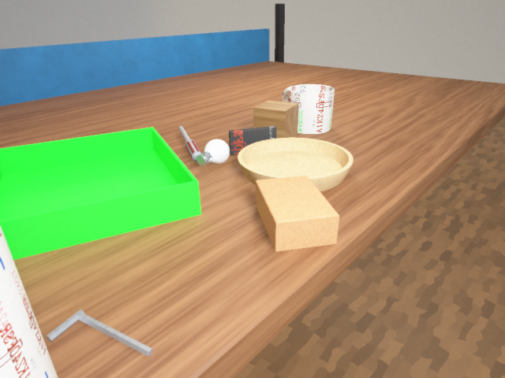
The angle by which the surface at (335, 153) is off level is 70°.
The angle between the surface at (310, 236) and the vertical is 0°.
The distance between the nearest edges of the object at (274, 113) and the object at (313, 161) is 2.4 centimetres.
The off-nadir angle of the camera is 64°.
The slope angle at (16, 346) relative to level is 90°.
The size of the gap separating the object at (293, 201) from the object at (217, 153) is 9.9 centimetres.
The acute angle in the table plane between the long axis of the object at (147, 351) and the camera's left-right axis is 29°.
